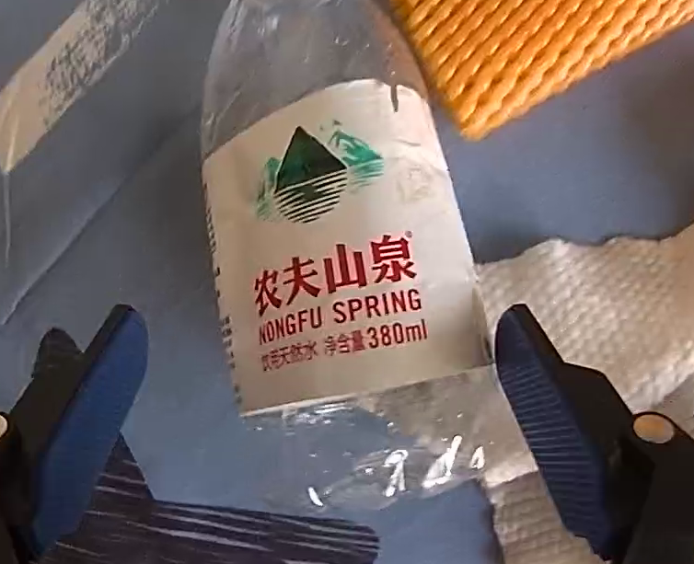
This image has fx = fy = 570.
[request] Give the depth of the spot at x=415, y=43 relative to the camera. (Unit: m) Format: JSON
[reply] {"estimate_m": 0.163}
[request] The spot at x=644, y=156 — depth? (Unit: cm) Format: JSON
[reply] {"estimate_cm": 16.8}
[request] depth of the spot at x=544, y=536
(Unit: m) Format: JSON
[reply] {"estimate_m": 0.167}
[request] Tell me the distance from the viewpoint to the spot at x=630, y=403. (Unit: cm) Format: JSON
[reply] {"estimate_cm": 14.5}
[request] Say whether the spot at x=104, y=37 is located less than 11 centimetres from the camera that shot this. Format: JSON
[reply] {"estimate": false}
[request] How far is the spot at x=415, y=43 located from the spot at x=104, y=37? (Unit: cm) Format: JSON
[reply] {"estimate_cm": 13.7}
